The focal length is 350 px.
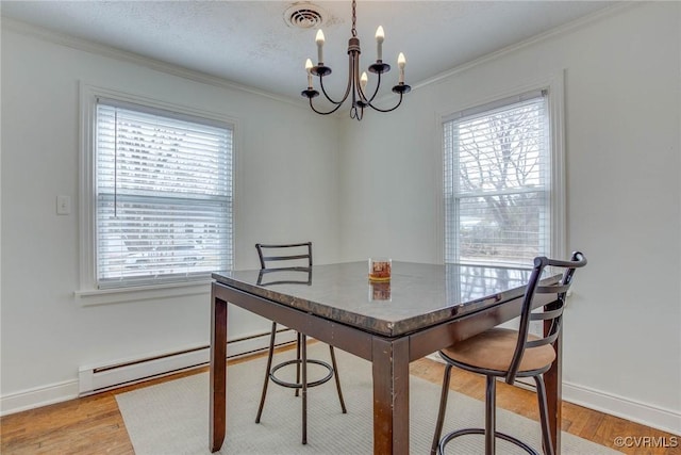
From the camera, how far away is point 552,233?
220cm

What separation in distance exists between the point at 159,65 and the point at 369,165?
1.94 meters

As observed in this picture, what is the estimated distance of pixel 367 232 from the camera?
3461 mm

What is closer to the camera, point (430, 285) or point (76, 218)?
point (430, 285)

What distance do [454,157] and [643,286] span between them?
4.71ft

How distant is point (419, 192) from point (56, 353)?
9.26 ft

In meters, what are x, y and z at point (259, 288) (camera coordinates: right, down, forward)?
(-0.30, 0.22, 1.27)

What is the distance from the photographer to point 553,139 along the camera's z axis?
2197mm

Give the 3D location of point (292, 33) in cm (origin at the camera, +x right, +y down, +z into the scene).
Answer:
(-31, -123, 221)

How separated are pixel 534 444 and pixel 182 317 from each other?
2432mm

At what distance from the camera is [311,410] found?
204 centimetres

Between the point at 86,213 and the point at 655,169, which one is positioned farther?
the point at 86,213

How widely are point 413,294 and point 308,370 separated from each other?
1.80m

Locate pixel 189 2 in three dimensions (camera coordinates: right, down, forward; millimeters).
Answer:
(-822, -1226, 1896)

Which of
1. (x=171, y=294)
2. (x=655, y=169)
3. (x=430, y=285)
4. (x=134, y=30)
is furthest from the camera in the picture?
(x=171, y=294)

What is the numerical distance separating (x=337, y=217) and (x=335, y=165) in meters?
0.57

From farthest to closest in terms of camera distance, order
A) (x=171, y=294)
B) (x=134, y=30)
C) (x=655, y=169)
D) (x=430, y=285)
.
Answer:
1. (x=171, y=294)
2. (x=134, y=30)
3. (x=655, y=169)
4. (x=430, y=285)

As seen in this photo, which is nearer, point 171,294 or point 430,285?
point 430,285

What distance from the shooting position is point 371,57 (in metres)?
2.53

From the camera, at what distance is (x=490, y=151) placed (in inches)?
100

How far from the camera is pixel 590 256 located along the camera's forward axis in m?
2.07

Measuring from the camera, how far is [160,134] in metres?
2.62

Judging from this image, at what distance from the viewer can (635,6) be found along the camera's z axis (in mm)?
1905
